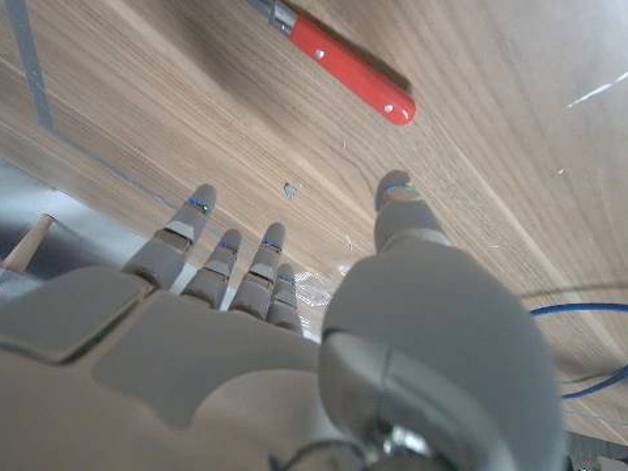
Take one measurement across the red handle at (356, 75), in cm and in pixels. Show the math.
Physical size: about 8.7 cm
Opposite edges: (294, 25), (411, 119)
Size in pixels = sqrt((411 - 294)^2 + (119 - 25)^2) = 150 px
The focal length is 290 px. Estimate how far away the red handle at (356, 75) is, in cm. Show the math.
Depth = focal length * physical size / size in pixels = 290 * 8.7 / 150 = 16.8 cm
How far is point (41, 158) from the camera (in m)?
0.492
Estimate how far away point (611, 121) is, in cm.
15.9
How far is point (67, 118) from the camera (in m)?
0.355
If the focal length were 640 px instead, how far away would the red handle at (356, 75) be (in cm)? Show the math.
Depth = focal length * physical size / size in pixels = 640 * 8.7 / 150 = 37.1 cm
